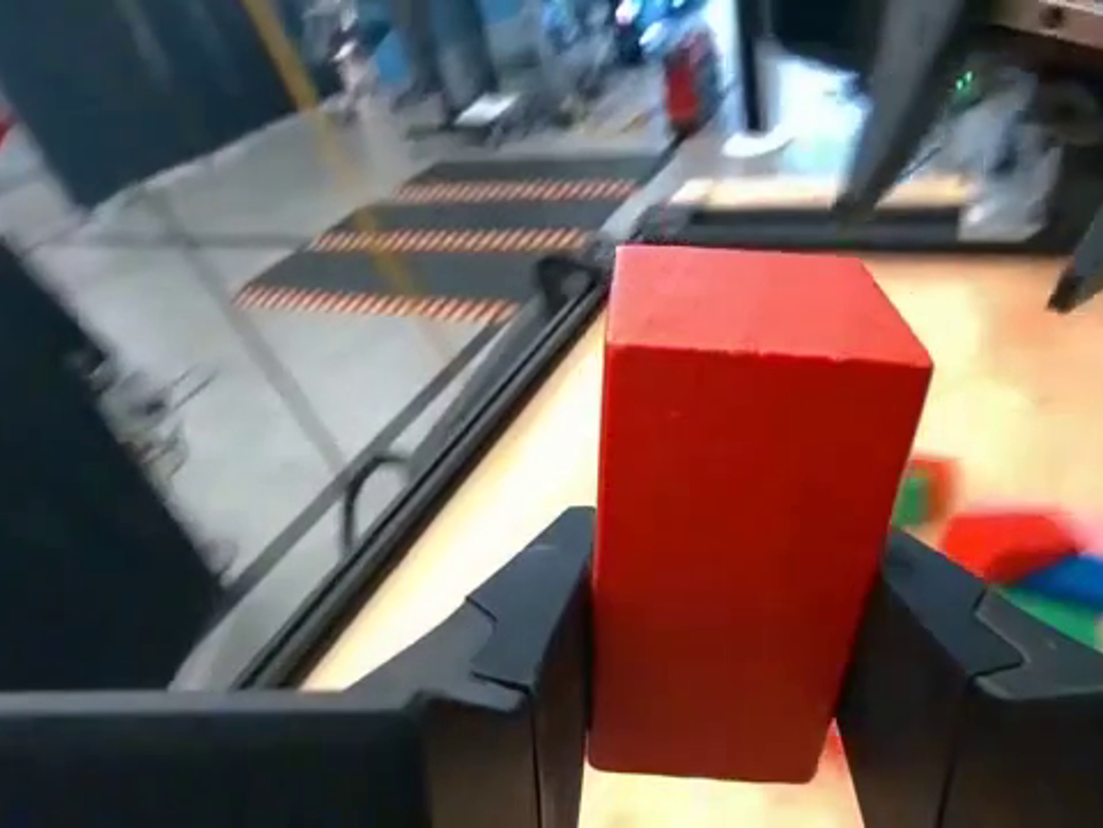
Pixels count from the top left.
Actual length of the tall red block located at 766,357, please. Measure in centimetres. Tell me briefly.
=> It measures roughly 6.4 cm.
Does the tall red block located at 766,357 measure wider than 4 cm across? Reply YES or NO.
=> NO
For my depth test, please say which of the tall red block located at 766,357 and the blue block located at 1078,583 is the farther object. Tell me briefly.
=> The blue block is deeper.
